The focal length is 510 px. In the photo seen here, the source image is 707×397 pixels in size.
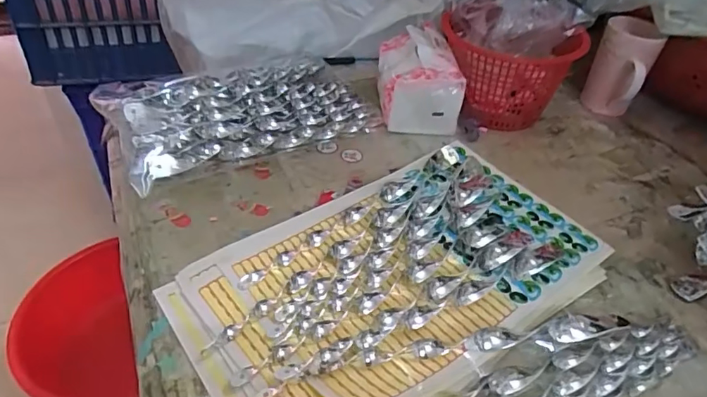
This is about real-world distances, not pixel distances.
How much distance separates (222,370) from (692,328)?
16.38 inches

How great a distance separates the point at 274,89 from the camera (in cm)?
67.5

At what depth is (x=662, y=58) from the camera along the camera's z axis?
72.1 centimetres

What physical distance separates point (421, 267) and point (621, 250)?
22.6 centimetres

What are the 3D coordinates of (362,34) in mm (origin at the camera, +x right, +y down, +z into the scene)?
(15, -268, 823)

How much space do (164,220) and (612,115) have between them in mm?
652

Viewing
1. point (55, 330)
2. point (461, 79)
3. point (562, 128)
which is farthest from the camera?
point (55, 330)

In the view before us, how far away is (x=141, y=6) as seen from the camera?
1028mm

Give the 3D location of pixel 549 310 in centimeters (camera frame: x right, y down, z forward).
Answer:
(17.6, 10.1, 45.2)

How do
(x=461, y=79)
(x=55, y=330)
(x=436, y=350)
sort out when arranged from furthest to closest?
(x=55, y=330) → (x=461, y=79) → (x=436, y=350)

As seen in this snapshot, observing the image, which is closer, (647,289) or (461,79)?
(647,289)

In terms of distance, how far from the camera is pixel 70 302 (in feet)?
3.85

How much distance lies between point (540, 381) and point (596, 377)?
0.164 ft

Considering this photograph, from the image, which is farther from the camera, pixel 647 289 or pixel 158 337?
pixel 647 289

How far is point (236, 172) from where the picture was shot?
0.58m

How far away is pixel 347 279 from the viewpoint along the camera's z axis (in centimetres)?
46.2

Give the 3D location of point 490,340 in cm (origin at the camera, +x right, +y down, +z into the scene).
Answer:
(11.1, 11.4, 40.8)

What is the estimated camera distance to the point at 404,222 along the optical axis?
51.8cm

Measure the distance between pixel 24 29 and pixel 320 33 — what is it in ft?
2.07

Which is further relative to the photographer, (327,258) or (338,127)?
(338,127)

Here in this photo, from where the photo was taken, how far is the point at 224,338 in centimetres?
41.1

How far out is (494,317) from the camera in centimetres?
44.2

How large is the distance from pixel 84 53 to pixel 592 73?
970 mm
